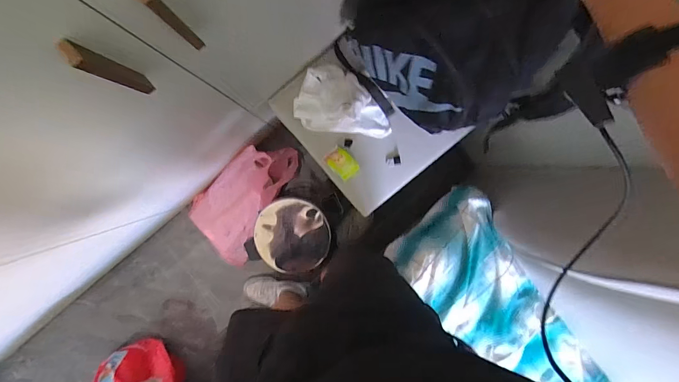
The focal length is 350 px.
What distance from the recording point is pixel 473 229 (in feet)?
2.60

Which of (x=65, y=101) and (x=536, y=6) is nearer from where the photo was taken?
(x=536, y=6)

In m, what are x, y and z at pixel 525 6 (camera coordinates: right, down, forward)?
(0.226, -0.224, 0.426)

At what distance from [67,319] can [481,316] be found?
1294mm

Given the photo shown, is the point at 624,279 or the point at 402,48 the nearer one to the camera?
the point at 624,279

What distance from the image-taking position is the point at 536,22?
1.409ft

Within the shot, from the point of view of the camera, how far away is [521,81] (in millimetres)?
478

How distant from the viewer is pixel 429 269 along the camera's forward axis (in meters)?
0.80

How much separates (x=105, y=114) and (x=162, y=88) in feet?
0.37

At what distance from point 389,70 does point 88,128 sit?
0.56m

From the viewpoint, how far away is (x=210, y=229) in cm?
113.2

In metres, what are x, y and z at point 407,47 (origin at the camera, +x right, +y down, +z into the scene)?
(0.105, -0.221, 0.540)

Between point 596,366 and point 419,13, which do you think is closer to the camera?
point 419,13

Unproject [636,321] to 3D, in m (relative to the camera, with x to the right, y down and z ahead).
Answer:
(0.603, 0.264, 0.711)

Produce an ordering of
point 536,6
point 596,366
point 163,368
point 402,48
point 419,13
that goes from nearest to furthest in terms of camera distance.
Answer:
point 536,6 < point 419,13 < point 402,48 < point 596,366 < point 163,368

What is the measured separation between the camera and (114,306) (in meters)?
1.20

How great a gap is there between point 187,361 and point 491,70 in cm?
129.3

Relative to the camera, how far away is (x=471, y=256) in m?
0.79

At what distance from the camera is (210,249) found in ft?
3.97

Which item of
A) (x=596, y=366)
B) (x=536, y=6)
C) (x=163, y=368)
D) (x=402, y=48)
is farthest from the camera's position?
(x=163, y=368)

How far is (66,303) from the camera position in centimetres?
117.1

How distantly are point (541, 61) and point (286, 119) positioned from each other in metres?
0.52

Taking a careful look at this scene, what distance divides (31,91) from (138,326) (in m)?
0.97
